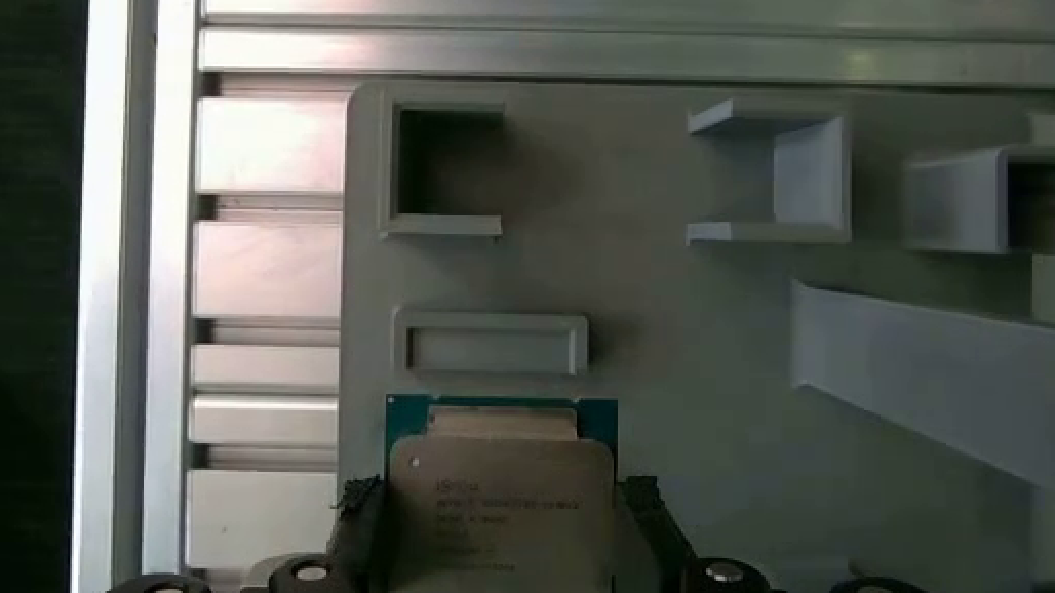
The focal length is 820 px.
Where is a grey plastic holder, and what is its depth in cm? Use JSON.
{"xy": [998, 200], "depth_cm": 21.6}
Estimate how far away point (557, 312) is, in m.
0.253
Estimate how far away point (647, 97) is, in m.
0.257
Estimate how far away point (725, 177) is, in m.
0.255
